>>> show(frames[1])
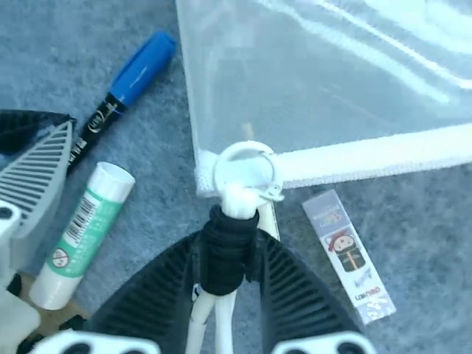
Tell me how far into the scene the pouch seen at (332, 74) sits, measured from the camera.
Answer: ~0.161m
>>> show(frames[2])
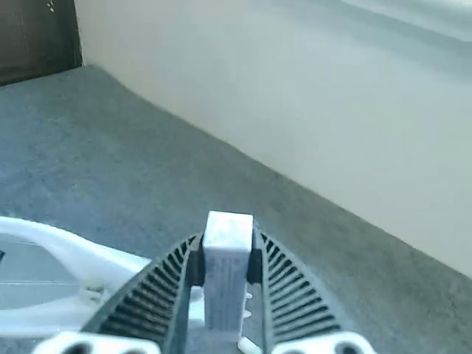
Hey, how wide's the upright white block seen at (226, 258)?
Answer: ~0.016m
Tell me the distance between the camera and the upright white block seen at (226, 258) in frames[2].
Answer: ~0.123m
